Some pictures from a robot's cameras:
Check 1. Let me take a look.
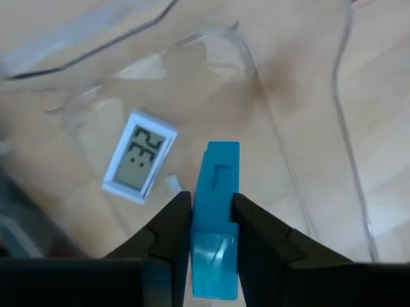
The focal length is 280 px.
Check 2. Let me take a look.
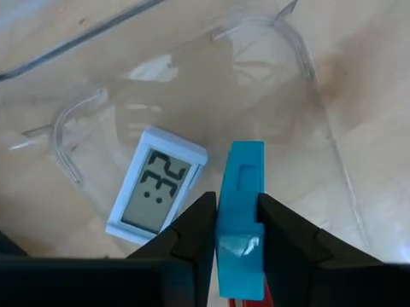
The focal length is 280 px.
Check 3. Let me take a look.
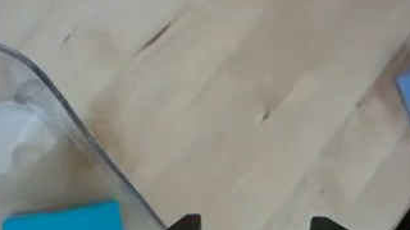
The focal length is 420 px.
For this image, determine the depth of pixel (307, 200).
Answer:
0.292 meters
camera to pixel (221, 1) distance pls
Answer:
0.276 meters
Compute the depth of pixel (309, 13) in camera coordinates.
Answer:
0.295 meters
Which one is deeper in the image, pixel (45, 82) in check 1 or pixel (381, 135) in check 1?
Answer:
pixel (381, 135) in check 1
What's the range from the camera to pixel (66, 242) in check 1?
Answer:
0.229 meters
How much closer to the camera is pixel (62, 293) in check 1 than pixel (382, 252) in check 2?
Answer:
0.150 meters
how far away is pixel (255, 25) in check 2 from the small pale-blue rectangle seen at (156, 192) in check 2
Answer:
0.099 meters
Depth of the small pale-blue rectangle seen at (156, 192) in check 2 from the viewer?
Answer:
0.147 meters
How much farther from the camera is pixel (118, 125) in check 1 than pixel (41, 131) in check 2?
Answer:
0.054 meters
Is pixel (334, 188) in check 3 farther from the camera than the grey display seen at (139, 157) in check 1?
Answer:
yes
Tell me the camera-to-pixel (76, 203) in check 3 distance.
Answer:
0.246 meters
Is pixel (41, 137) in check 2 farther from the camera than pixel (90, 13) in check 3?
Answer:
no
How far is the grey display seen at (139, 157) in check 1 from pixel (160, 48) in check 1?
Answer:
0.078 meters
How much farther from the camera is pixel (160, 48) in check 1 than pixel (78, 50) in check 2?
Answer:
0.052 meters
